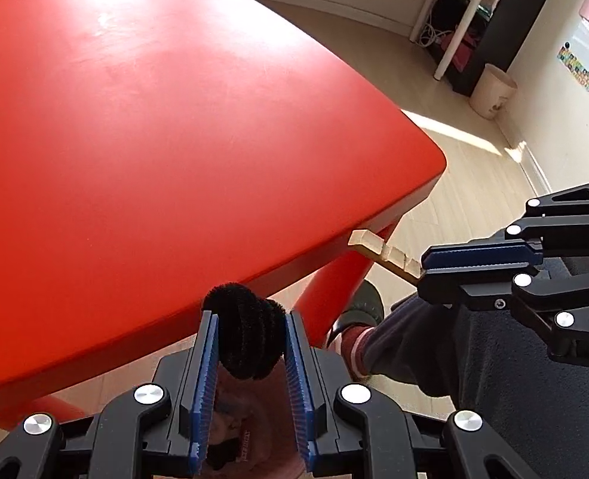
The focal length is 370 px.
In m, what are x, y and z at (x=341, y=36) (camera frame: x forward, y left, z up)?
(1.672, -0.268, 1.033)

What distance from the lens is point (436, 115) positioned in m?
1.441

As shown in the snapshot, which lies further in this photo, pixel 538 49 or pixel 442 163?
pixel 538 49

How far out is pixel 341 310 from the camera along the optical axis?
2.019 ft

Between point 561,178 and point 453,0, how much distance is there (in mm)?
1128

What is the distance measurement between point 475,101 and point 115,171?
70.94 inches

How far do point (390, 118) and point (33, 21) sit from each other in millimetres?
503

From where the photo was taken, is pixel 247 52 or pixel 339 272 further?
pixel 339 272

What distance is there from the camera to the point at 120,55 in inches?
13.07

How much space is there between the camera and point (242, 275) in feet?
0.729

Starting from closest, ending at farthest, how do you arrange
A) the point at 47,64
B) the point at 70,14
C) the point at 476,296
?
the point at 476,296 → the point at 47,64 → the point at 70,14

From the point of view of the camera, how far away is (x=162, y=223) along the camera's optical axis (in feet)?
0.747

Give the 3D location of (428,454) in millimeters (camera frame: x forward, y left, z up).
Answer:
(68, -31, -47)

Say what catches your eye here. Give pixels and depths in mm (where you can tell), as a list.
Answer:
- strip [385,252]: 169 mm
- pink bin [247,476]
- small beige bin [495,90]: 1457 mm
- red table [140,141]: 265 mm
- black fuzzy ball [245,338]: 113 mm

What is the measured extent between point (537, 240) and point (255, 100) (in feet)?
0.895

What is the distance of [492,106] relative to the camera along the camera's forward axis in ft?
5.007

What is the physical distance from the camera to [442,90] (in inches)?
63.61

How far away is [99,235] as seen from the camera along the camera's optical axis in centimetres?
21.0
